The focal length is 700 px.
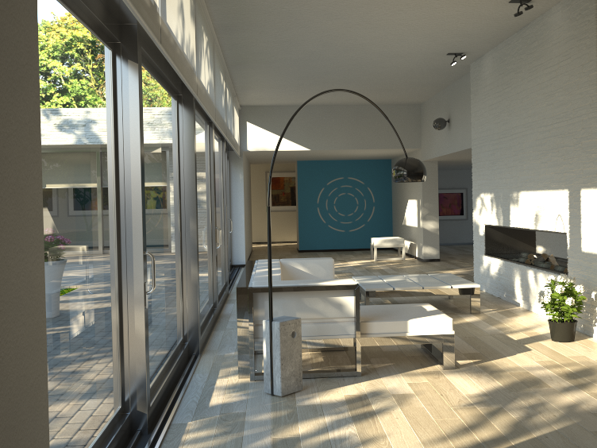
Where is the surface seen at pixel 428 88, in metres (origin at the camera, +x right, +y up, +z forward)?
(2.15, 2.24, 11.53)

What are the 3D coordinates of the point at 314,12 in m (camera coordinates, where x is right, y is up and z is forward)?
(0.16, 2.04, 6.76)

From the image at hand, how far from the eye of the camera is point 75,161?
306cm

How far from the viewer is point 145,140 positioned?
425 cm

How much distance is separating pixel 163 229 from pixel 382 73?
607 cm

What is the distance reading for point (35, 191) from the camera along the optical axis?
1.86m

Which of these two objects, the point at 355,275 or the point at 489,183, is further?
the point at 355,275

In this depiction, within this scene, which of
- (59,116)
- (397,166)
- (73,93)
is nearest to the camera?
(59,116)

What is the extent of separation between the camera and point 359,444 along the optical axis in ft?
11.7

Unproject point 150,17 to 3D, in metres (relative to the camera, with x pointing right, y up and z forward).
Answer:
(-0.74, 1.03, 3.54)

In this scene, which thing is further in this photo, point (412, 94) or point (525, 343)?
point (412, 94)

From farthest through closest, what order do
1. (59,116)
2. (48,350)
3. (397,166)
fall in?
(397,166), (59,116), (48,350)

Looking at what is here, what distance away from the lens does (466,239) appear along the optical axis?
59.5 feet

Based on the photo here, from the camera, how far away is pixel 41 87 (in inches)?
103

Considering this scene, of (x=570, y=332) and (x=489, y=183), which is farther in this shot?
(x=489, y=183)

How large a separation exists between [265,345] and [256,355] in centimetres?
121

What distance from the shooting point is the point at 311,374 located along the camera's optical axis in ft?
16.1

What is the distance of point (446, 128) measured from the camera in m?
11.5

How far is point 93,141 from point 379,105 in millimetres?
10546

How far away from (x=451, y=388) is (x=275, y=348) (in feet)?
3.84

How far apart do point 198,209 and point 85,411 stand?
3.28 m

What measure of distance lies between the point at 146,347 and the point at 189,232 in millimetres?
1932

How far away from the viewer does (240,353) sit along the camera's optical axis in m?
4.96
